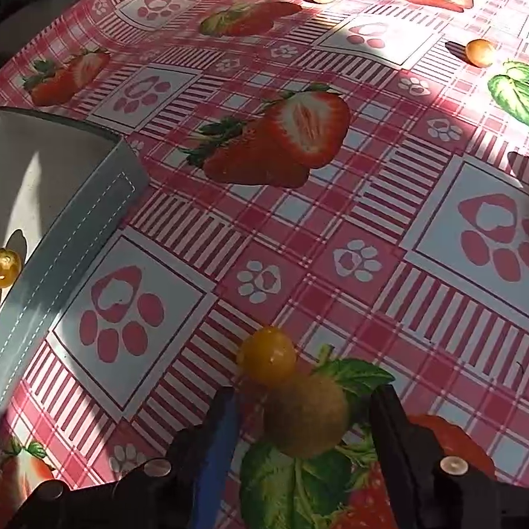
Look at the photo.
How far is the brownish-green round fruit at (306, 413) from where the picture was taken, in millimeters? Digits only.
116
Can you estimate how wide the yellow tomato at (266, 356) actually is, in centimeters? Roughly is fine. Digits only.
2
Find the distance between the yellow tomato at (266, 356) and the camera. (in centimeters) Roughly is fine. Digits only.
12
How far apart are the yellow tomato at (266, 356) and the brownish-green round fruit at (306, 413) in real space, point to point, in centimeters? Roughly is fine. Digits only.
2
